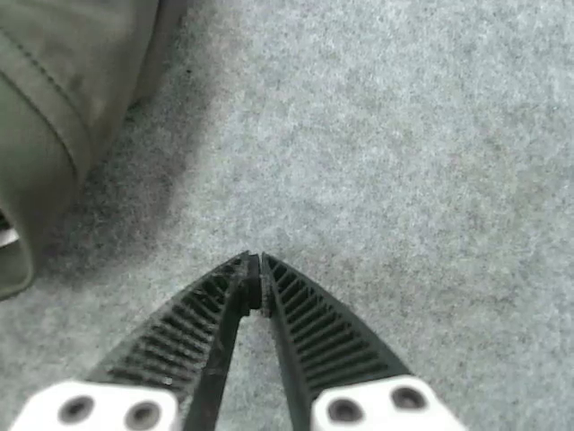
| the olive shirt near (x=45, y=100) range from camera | 10 centimetres |
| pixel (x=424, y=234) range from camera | 14 centimetres |
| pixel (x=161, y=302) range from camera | 13 centimetres |
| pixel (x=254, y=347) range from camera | 13 centimetres |
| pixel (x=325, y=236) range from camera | 14 centimetres |
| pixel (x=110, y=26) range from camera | 11 centimetres |
